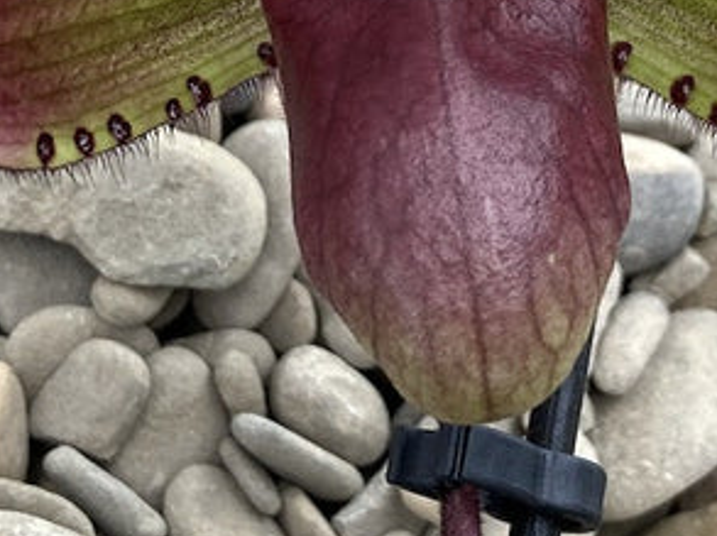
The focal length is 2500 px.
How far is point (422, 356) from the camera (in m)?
0.169
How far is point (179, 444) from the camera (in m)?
0.236
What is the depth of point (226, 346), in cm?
24.0
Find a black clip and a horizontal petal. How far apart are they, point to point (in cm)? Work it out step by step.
Black clip: at (500, 473), depth ≈ 19.7 cm
Horizontal petal: at (84, 20), depth ≈ 19.6 cm
Gap in the image plane ≈ 4.8 cm
Depth gap = 19.7 - 19.6 = 0.1 cm
Total distance = √(gap in the image plane² + depth gap²) = √(4.8² + 0.1²) = 4.8 cm
